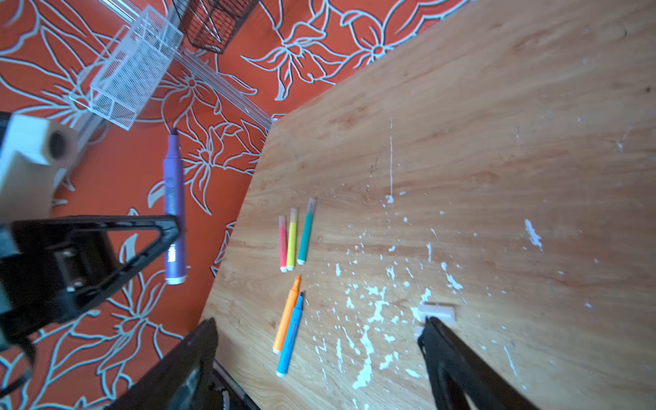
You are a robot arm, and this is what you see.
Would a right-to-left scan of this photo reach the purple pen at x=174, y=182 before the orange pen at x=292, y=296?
no

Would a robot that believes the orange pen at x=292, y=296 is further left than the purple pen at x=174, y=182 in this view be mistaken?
yes

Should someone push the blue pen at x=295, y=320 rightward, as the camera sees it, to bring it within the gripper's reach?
yes

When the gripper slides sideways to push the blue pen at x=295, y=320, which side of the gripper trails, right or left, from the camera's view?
right

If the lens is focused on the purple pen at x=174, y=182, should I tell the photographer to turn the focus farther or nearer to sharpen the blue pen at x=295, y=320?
farther

